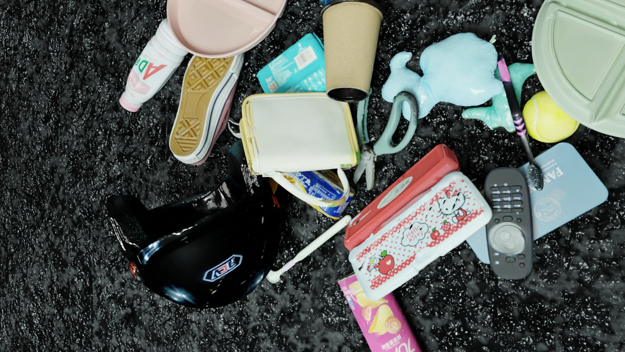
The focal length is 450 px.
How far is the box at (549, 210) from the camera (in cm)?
57.3
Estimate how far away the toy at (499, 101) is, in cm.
59.6
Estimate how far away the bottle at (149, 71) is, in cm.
84.1
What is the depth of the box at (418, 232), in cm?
60.8
